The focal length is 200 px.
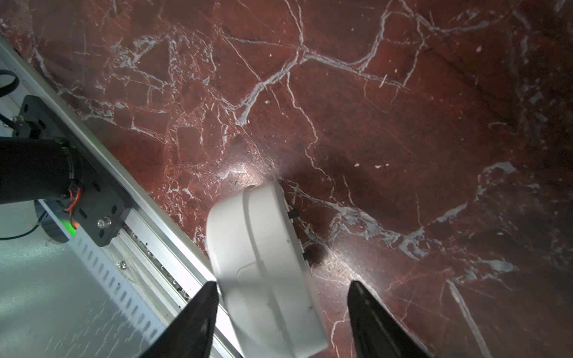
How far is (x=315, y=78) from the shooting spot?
0.536ft

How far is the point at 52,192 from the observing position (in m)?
0.218

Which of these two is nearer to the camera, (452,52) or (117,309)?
(452,52)

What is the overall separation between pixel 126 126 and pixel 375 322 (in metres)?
0.277

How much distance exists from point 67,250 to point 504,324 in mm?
454

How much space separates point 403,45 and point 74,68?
0.350m

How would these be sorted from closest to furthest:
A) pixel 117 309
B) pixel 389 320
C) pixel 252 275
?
pixel 389 320 < pixel 252 275 < pixel 117 309

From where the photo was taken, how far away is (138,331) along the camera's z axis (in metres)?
0.237

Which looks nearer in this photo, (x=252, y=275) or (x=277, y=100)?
(x=252, y=275)

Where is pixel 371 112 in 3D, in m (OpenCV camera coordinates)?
(0.069, -0.046, 0.154)

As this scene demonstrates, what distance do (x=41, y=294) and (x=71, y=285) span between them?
67 millimetres

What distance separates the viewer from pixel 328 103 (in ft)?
0.533

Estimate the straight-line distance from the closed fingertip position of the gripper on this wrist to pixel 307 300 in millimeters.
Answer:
12

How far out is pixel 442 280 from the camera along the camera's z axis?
0.150m

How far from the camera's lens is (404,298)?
15.8cm

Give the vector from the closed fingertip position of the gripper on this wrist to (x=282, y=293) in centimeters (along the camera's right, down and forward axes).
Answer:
(0.0, -0.2, -0.6)

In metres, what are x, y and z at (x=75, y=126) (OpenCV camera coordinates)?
(-0.248, -0.056, 0.242)

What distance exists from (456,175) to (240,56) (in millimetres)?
192

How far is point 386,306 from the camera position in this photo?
16.2cm

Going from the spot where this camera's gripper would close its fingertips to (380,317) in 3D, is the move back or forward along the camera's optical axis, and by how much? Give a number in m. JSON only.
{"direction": "back", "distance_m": 0.024}

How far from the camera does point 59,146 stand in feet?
0.736

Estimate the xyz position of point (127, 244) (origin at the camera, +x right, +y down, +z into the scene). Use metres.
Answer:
(-0.180, 0.075, 0.235)

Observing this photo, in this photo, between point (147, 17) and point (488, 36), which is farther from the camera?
point (147, 17)

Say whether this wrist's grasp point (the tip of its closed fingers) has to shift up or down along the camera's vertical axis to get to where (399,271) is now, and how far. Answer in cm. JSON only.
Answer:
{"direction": "down", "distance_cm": 1.9}

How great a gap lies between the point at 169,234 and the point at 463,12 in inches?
11.93

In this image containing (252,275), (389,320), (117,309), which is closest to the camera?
(389,320)

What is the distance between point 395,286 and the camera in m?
0.159
